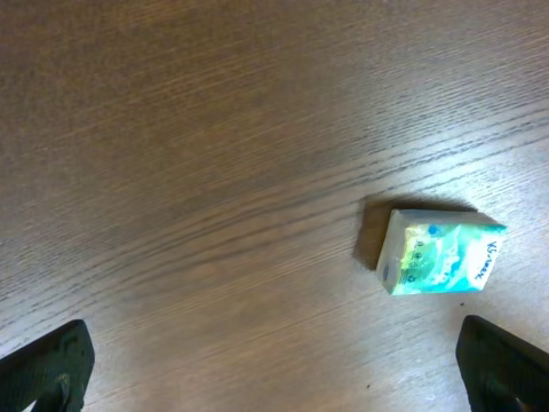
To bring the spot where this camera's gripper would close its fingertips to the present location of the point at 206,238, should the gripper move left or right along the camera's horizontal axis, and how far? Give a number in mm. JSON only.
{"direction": "left", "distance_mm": 41}

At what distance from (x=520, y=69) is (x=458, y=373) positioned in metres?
0.259

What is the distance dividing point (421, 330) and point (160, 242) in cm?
21.7

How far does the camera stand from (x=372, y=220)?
0.245 metres

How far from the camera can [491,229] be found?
0.771 ft

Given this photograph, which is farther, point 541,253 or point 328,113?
point 541,253

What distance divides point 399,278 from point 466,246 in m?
0.047

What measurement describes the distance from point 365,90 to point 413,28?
4.1 centimetres

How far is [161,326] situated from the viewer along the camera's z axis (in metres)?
0.242

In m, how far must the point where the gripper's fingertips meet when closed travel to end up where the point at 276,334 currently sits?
0.181

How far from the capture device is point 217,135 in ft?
0.660

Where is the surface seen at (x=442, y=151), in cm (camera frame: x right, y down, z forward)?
(10.7, -3.5, 23.5)

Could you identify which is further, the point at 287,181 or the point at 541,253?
the point at 541,253

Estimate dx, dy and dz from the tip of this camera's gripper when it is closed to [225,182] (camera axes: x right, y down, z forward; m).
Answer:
(-0.028, -0.047, 0.117)

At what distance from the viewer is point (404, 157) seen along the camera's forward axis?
0.231 metres

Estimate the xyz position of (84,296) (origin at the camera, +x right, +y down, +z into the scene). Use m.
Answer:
(-0.114, 0.054, 0.222)

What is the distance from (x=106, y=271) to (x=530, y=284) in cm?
32.4

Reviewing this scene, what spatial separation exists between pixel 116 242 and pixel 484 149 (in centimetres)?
23.7

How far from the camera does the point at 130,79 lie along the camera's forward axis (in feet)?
0.595

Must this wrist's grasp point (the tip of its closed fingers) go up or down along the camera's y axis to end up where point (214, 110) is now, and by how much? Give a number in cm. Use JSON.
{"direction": "up", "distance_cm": 8.4}

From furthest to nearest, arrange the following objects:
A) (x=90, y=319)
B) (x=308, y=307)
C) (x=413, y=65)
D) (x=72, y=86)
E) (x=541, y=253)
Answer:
(x=541, y=253) > (x=308, y=307) > (x=90, y=319) > (x=413, y=65) > (x=72, y=86)

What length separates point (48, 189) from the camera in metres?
0.193

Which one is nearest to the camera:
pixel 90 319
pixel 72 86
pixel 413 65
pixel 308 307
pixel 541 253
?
pixel 72 86

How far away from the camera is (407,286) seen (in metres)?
0.237

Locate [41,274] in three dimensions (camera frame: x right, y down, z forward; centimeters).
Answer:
(-13.3, 3.9, 21.1)

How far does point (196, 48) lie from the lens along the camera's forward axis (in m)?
0.182

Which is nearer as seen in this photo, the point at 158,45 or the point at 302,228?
the point at 158,45
